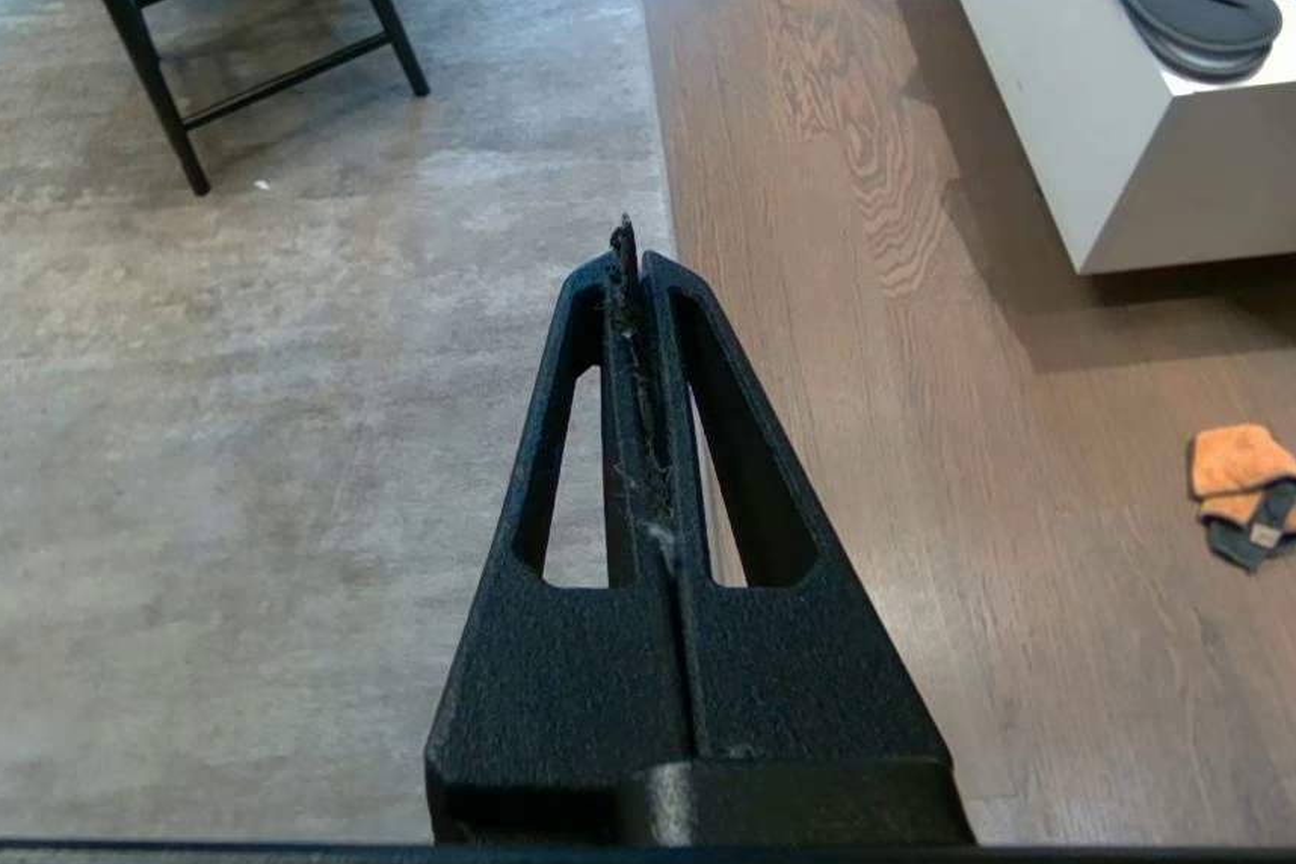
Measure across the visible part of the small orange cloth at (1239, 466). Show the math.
True size ~ 11.0 cm
Opposite edges: (1196, 499), (1274, 441)
Size in the image = sqrt((1274 - 1196)**2 + (499 - 441)**2) = 97 px
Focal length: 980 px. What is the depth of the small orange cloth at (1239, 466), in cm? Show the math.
Distance = focal length * true size / size in the image = 980 * 11.0 / 97 = 111.1 cm
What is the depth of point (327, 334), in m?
1.411
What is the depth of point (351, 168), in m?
1.584
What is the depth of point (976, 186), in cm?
141.5
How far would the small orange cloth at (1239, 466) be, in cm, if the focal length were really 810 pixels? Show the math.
Distance = focal length * true size / size in the image = 810 * 11.0 / 97 = 91.9 cm
